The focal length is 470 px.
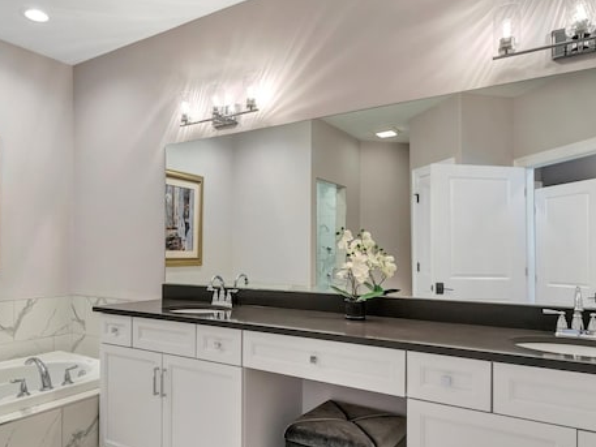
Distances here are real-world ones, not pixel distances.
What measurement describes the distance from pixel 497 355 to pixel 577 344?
1.63 ft

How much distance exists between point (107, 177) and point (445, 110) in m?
2.40

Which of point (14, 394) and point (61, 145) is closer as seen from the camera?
point (14, 394)

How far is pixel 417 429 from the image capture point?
1647mm

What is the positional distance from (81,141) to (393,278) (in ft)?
8.65

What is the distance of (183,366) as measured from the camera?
2.23 metres

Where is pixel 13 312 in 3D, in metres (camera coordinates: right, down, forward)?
(-1.99, 0.62, 3.12)

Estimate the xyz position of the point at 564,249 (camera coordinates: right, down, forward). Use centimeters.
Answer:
(104, 10, 193)

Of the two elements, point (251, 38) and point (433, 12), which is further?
point (251, 38)

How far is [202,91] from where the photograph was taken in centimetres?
297

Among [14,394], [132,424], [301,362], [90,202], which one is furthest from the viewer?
[90,202]

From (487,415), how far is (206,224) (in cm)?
190

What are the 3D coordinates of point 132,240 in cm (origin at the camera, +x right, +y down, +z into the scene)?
(-117, 12, 322)

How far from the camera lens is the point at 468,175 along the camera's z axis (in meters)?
2.13

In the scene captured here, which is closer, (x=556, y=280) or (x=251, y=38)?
(x=556, y=280)

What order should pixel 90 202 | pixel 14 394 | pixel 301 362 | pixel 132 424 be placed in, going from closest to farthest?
pixel 301 362 → pixel 132 424 → pixel 14 394 → pixel 90 202

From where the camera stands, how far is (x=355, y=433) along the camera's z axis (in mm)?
1937

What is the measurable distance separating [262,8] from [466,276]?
1.87 m

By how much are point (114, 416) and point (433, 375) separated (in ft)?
5.94

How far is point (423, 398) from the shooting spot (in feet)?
5.37

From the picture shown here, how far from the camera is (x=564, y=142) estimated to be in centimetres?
196

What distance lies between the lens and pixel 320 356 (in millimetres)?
1856

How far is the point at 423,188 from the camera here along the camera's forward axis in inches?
88.3
